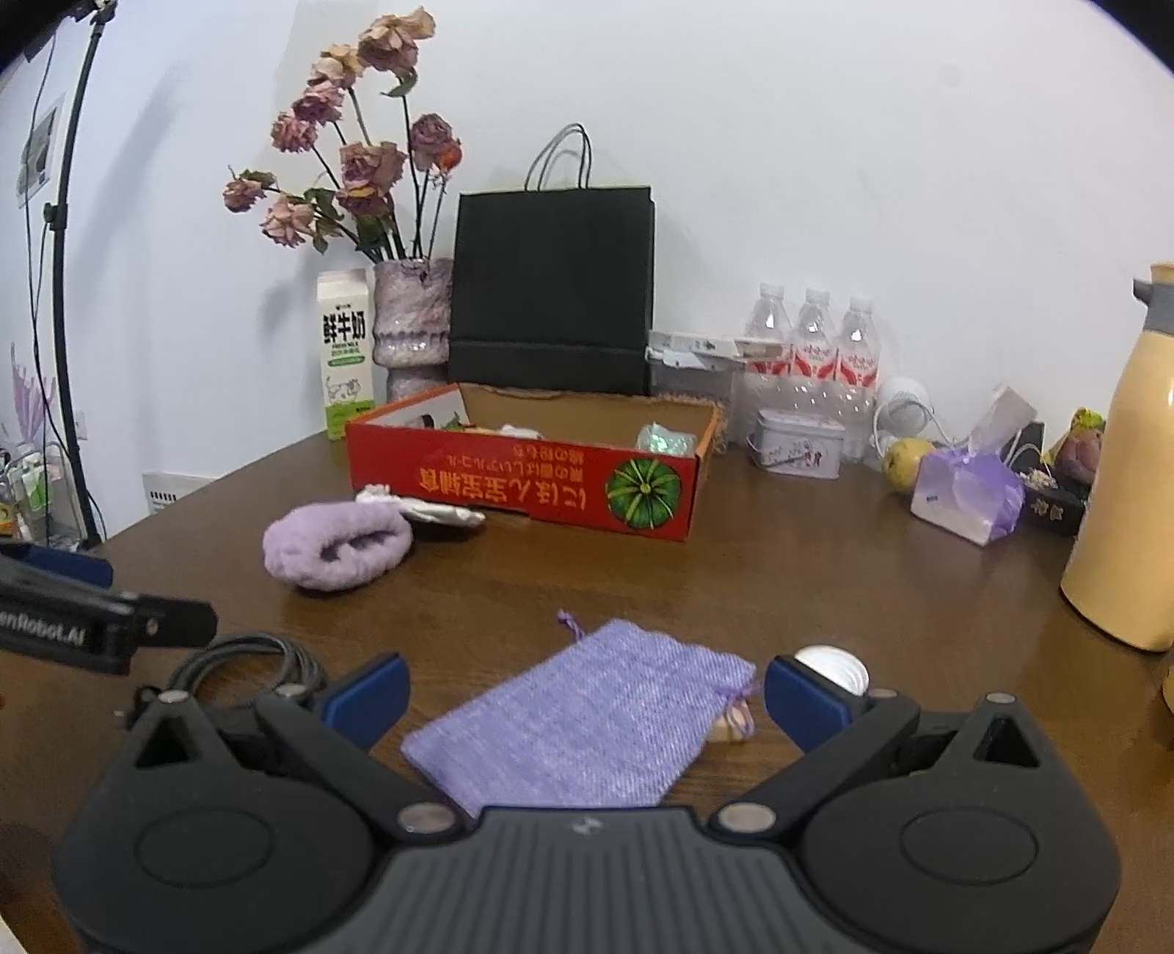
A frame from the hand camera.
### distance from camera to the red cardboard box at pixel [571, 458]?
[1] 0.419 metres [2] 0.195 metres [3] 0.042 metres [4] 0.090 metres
[1] 0.419 metres

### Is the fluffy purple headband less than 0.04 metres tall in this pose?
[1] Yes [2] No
[2] No

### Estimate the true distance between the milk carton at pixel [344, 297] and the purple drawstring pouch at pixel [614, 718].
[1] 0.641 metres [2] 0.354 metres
[1] 0.641 metres

